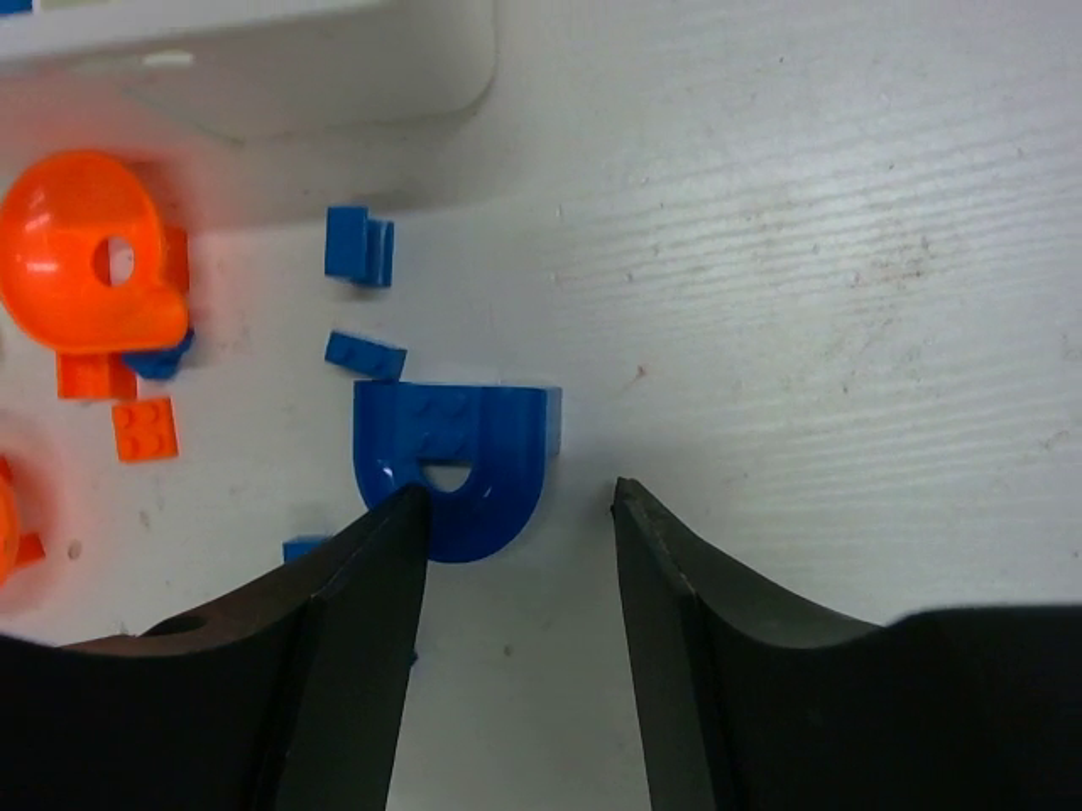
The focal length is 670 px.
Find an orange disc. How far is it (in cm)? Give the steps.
Location: (76, 201)
Opposite edges: (80, 153), (98, 353)
Apparent size = √((98 - 80)² + (353 - 153)²) = 201 px
Actual size ≈ 4.7 cm
Depth = focal length · actual size / apparent size = 670 · 4.7 / 201 = 15.7 cm
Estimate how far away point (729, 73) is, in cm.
14.6
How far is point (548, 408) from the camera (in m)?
0.148
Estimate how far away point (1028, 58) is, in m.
0.135
